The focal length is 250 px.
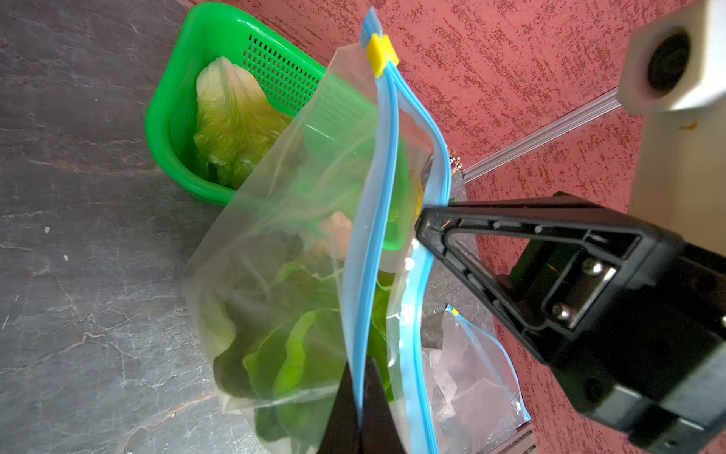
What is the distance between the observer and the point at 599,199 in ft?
2.16

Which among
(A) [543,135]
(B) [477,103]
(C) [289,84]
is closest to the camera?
(C) [289,84]

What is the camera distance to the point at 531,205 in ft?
0.41

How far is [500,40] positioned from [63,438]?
0.80 m

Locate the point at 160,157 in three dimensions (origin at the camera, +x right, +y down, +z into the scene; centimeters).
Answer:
(-18.4, -5.8, 23.4)

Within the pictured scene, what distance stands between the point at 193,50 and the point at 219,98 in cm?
5.0

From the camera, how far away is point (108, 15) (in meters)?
0.33

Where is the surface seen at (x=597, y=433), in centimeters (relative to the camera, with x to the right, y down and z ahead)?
(54.7, 44.9, 58.5)

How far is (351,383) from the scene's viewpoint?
78mm

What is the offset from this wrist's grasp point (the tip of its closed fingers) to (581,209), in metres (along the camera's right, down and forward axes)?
(0.096, -0.057, 0.015)

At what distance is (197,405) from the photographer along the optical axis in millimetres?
273

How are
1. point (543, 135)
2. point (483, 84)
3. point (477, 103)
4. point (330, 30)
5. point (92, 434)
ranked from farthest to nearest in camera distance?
point (543, 135), point (477, 103), point (483, 84), point (330, 30), point (92, 434)

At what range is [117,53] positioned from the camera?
323 mm

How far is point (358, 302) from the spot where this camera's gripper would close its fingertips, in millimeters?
32

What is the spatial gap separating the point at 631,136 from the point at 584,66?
21.6 centimetres

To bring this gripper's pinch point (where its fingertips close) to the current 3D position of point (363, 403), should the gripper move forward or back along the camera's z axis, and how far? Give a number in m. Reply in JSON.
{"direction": "back", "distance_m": 0.024}

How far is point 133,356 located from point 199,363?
6.0cm

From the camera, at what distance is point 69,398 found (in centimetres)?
22.1

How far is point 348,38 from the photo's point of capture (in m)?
0.50

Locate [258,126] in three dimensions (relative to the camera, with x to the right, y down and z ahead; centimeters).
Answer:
(-12.1, -10.9, 30.2)

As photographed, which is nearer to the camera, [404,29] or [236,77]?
[236,77]

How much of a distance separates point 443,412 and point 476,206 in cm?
52.7

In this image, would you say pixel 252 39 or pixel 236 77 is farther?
pixel 252 39

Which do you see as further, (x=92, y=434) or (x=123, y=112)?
(x=123, y=112)

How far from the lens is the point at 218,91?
0.32 meters

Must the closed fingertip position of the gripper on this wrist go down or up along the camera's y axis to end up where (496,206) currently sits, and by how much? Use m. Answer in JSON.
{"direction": "up", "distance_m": 0.059}

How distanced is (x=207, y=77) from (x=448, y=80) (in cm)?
49.8
